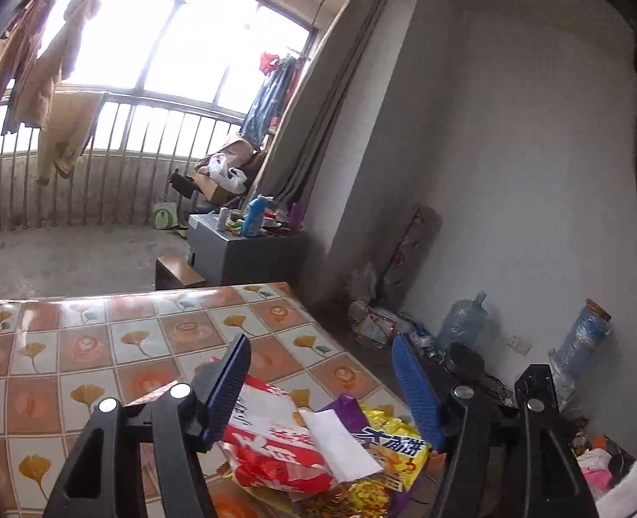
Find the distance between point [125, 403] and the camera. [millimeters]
223mm
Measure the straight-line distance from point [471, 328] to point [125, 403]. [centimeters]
157.3cm
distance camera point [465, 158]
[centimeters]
149.8cm
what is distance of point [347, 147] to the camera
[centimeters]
140.3cm
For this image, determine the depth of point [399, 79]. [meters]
1.233m
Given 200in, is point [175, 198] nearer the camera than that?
yes
